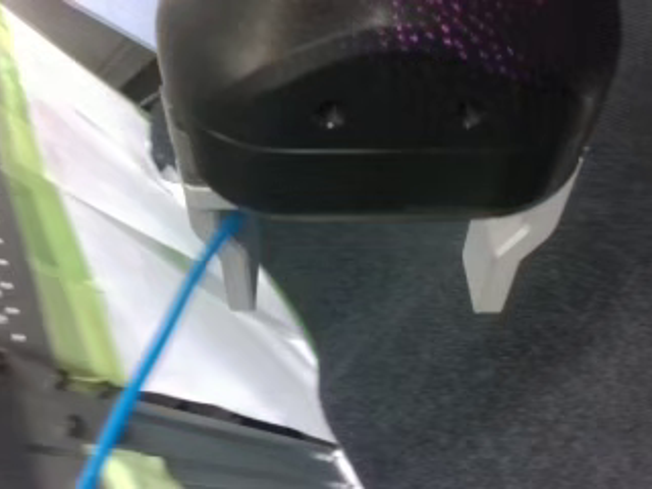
### Estimate how far from the lens pixel (102, 373) is.
0.356 meters

### Q: distance between pixel (371, 447) and pixel (253, 459)?
0.183 meters

### I'd like the distance from the camera to pixel (371, 447).
0.597 meters

### what is distance of pixel (428, 335) to the camera
0.615 meters

### Is the distance from the camera to pixel (151, 139) smaller than the distance from the camera to pixel (253, 459)?
no

